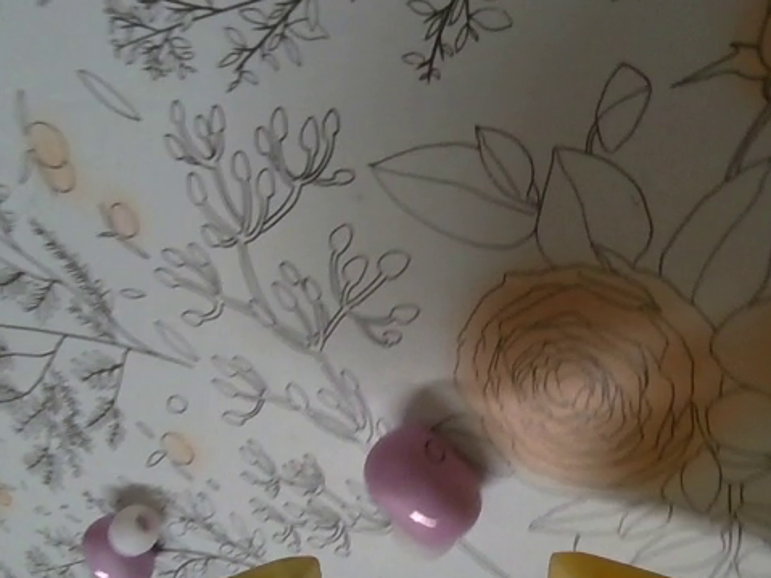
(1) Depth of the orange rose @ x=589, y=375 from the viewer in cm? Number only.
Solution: 9.4
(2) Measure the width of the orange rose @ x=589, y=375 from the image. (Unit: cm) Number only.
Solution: 4.0
